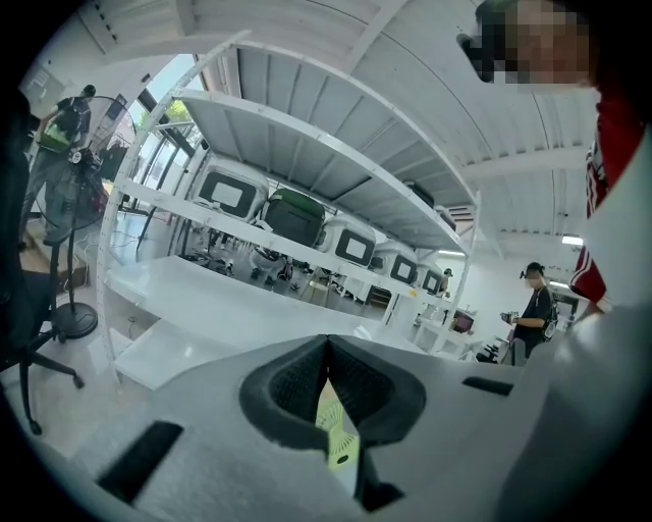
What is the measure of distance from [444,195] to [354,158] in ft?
3.489

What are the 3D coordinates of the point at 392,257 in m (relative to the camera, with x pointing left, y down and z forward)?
(-0.400, -0.007, 0.867)

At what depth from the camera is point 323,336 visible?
0.104m

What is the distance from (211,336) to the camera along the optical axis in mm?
424

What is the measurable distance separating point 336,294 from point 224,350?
3663 mm

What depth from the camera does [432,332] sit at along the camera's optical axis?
1457 mm

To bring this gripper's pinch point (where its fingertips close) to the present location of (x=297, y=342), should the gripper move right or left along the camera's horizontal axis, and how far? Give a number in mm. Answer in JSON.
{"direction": "left", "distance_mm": 26}

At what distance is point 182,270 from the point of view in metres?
0.719

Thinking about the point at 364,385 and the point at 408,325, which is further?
the point at 408,325

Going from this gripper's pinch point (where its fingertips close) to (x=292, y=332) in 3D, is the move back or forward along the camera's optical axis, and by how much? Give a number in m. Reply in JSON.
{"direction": "forward", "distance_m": 0.559}

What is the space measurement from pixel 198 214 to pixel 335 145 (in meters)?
0.533

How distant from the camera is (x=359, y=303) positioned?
3767mm

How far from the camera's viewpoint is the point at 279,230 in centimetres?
66.3

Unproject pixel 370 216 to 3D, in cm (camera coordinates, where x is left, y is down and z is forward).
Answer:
(-35.5, -33.2, 116.3)

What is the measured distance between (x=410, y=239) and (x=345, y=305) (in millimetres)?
2467

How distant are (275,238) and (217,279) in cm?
68.5

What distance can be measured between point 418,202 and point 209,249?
10.657 ft

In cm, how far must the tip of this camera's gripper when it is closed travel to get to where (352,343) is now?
1.9

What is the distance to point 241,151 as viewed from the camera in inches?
30.35

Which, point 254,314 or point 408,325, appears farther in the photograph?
point 408,325

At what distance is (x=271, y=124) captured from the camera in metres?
0.489

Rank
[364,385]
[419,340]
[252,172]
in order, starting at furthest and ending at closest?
[419,340]
[252,172]
[364,385]

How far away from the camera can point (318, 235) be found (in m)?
0.765

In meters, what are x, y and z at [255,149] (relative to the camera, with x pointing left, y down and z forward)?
(0.399, -0.623, 0.721)

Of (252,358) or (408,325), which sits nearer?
(252,358)

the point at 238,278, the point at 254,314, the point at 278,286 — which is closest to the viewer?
the point at 254,314

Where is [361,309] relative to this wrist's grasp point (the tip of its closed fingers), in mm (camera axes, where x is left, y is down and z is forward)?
(-829, 1138, 3327)
